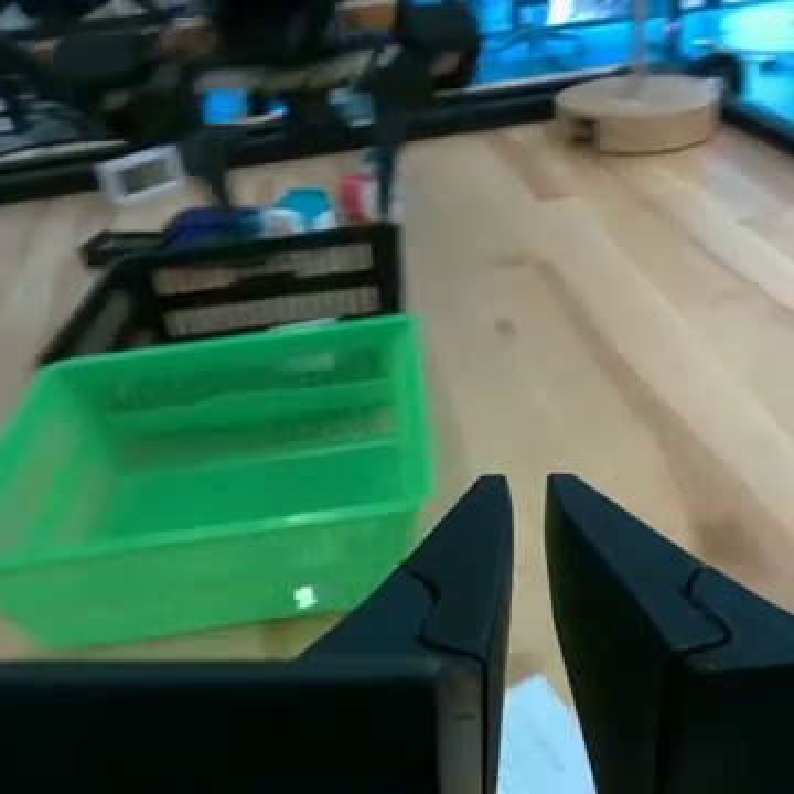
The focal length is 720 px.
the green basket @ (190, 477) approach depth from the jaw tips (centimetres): 18
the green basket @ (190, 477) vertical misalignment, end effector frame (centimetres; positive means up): -9
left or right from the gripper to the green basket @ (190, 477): left
